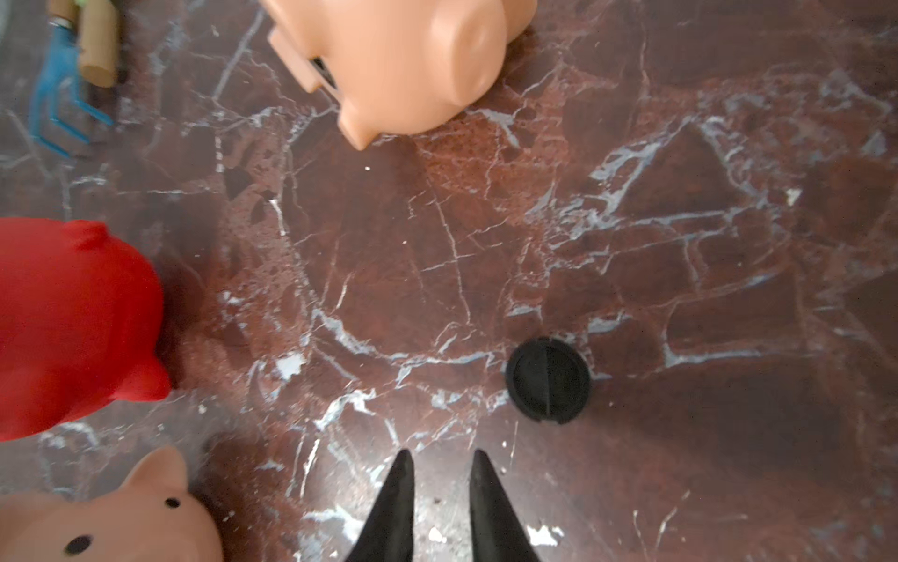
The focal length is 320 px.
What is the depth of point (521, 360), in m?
0.147
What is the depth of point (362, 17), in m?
0.101
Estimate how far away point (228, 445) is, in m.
0.202
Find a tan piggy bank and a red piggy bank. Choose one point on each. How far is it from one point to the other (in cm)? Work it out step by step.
Tan piggy bank: at (407, 59), depth ≈ 11.1 cm
Red piggy bank: at (79, 285), depth ≈ 17.2 cm
Gap across the image ≈ 20.0 cm
Depth gap = 17.2 - 11.1 = 6.1 cm
Total distance = sqrt(gap across the image^2 + depth gap^2) = sqrt(20.0^2 + 6.1^2) = 20.9 cm
